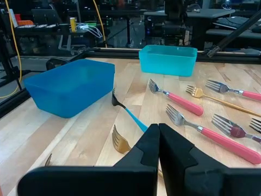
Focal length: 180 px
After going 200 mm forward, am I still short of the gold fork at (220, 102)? yep
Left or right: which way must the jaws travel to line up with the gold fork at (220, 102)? right
